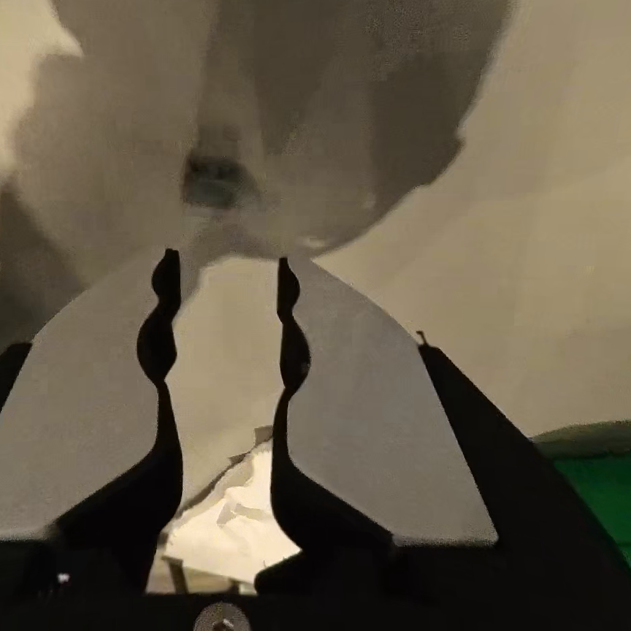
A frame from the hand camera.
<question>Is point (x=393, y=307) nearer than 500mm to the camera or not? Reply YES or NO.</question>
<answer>YES</answer>
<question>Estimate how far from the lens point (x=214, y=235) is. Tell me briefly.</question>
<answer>About 165mm from the camera.</answer>
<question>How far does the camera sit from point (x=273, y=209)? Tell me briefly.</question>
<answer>159mm or so.</answer>
